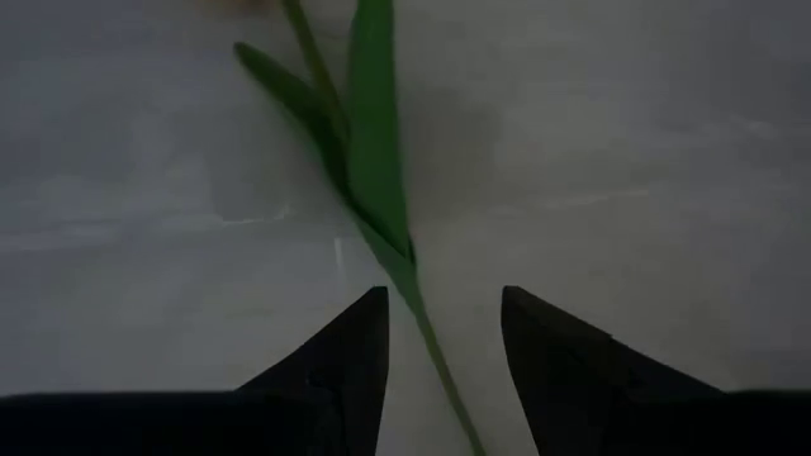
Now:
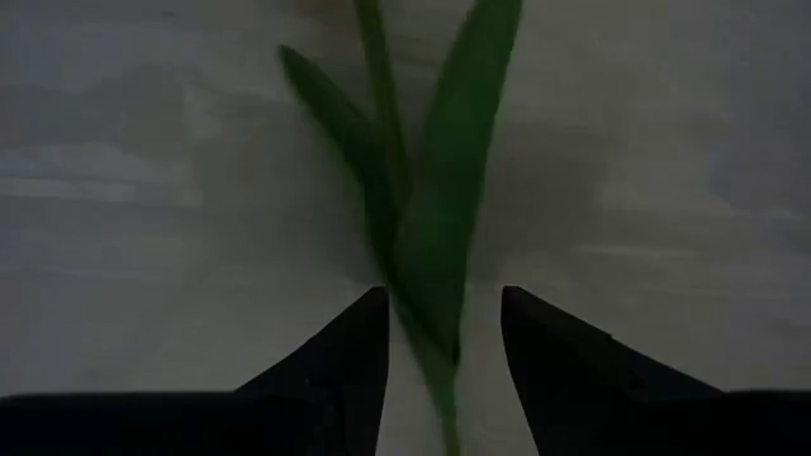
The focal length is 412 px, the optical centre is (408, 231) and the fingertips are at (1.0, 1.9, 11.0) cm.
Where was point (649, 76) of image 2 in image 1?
[512, 26]
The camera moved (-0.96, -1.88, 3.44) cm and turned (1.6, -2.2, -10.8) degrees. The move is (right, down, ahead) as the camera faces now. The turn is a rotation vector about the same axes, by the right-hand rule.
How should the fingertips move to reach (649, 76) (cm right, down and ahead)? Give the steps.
In image 1: (512, 26)
Lens distortion: small
Corrected for the turn = (512, 26) rotated by (-1.6, 2.2, 10.8) degrees = (563, 62)
Shift in x = 563 - 649 = -86 px
Pixels from centre = 563 - 408 = 155 px
Depth = (focal length * move right - pixels from centre * move ahead) / shift = (412 * (-0.96) - 155 * 3.44) / (-86) = (-395.52 - 533.2) / (-86) = -928.72 / (-86) = 10.8 cm
Right of the camera = (x - centre x) * depth / focal length = (649 - 408) * 10.8 / 412 = 6.3 cm
Down from the camera = (y - centre y) * depth / focal length = (76 - 231) * 10.8 / 412 = -4.1 cm
Offset = (right, down, depth) - fingertips = (6.3, -4.1, 10.8) - (1.0, 1.9, 11.0) = (5.3, -6.0, -0.2) cm
If I closed now, would that point be between the fingertips? no
